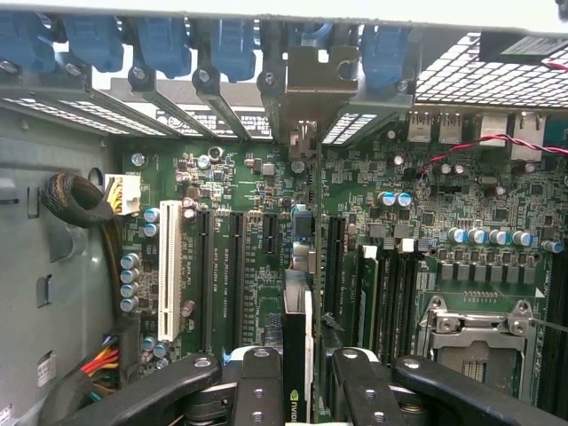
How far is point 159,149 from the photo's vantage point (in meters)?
0.217

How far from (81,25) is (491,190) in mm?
220

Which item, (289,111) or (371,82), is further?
(289,111)

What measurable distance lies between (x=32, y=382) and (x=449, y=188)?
243 mm

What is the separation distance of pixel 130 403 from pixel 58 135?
0.141 m

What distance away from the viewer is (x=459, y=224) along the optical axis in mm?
218

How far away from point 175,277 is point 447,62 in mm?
179

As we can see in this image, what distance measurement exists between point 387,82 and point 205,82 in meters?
0.055

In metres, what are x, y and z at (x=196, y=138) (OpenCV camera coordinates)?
(-0.054, -0.048, 0.216)

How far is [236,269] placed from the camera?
8.69 inches

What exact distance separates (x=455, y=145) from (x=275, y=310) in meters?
0.149

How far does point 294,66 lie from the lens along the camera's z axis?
0.104m

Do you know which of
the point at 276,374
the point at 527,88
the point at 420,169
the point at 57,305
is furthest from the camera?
the point at 420,169

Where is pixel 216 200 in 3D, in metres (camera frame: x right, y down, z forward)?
(-0.041, -0.011, 0.219)

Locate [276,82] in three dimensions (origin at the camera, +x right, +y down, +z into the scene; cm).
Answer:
(-0.2, -4.1, 10.7)

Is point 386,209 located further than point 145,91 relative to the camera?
Yes

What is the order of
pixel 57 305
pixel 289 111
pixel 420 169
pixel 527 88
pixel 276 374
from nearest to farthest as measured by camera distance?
pixel 276 374 → pixel 289 111 → pixel 527 88 → pixel 57 305 → pixel 420 169

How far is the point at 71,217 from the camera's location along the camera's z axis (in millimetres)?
159

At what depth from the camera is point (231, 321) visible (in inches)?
8.79

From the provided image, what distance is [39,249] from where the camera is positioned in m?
0.160

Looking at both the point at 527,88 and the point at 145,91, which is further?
the point at 527,88

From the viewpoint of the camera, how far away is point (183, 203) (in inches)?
8.41

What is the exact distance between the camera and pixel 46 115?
149 millimetres
